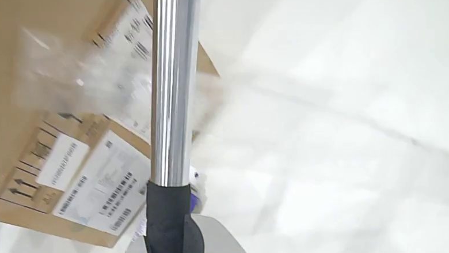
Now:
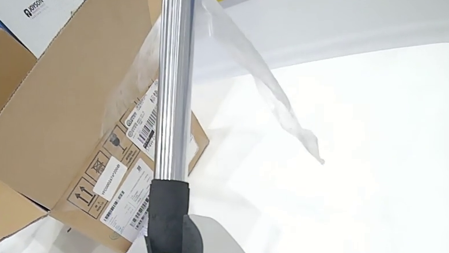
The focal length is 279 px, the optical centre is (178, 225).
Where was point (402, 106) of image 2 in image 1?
out of view
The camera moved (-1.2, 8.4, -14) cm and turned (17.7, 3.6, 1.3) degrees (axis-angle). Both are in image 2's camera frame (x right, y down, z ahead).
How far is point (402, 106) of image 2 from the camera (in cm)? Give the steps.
In image 1: out of view, so can't triangulate
Depth ~ 31.5 cm
